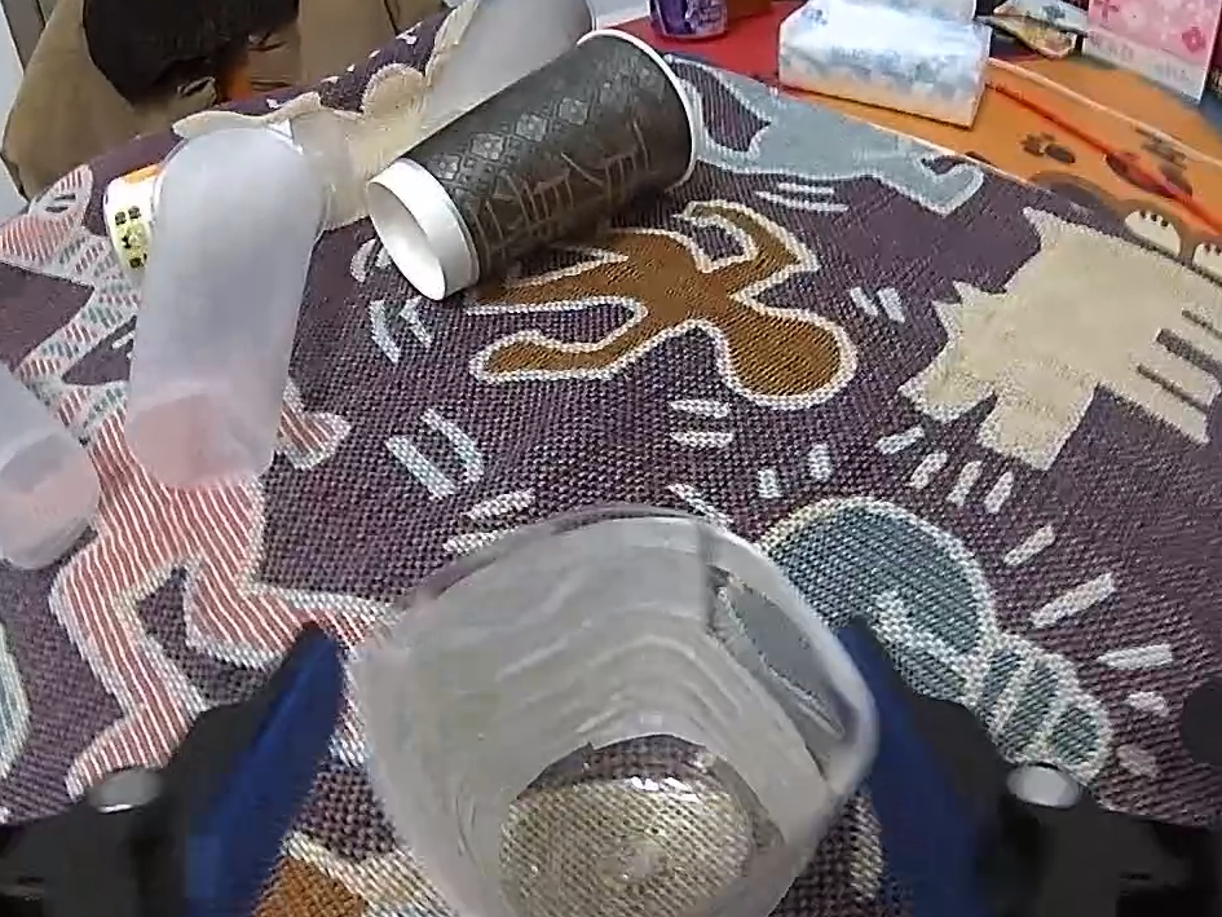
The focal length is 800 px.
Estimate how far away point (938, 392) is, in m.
0.28
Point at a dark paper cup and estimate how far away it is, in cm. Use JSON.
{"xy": [592, 133], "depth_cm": 32.9}
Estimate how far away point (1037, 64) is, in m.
0.57
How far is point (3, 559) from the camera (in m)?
0.26
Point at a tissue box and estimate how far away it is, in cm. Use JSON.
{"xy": [1152, 17], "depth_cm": 52.6}
